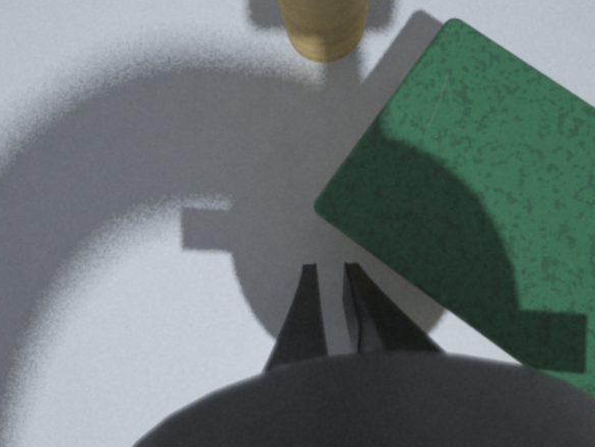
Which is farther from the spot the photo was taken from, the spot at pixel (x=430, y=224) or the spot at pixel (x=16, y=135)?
the spot at pixel (x=16, y=135)
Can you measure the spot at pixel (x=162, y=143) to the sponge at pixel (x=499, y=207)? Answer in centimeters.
11.2 cm
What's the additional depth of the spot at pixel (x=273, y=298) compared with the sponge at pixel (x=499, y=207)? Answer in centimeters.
4.1 cm
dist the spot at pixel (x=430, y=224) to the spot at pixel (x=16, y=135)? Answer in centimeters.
15.5 cm
